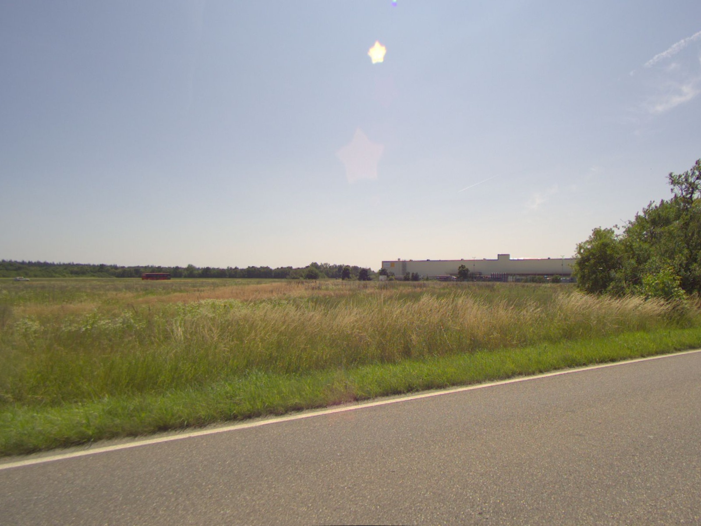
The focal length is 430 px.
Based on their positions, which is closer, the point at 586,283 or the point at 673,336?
the point at 673,336

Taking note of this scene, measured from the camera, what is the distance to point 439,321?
8.77m

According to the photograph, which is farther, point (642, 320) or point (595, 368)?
point (642, 320)

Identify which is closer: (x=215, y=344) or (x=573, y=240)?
(x=215, y=344)

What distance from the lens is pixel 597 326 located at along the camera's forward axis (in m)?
11.3

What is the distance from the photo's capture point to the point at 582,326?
36.3ft

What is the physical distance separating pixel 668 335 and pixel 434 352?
5.76m

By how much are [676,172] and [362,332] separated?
68.8ft

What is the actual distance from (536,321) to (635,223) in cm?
1553

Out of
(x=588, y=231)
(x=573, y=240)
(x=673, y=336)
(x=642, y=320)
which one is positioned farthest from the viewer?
(x=588, y=231)

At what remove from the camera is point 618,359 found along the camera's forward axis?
25.6ft

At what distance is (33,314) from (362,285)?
31.8 meters

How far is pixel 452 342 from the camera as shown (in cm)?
910

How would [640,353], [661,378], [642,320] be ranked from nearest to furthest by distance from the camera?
[661,378] → [640,353] → [642,320]

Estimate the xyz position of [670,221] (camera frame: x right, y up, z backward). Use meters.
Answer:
(13.54, 1.68, -17.73)

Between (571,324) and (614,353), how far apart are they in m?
3.29

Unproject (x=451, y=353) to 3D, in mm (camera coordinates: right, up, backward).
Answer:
(1906, -1634, -8050)

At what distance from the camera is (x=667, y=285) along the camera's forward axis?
15.8m

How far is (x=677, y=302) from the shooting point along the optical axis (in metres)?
13.3

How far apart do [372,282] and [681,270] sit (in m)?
36.2

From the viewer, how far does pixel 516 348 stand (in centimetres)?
846

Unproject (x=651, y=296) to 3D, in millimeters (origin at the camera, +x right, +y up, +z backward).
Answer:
(8748, -943, -12182)

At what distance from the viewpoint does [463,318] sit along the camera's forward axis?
9.25 metres
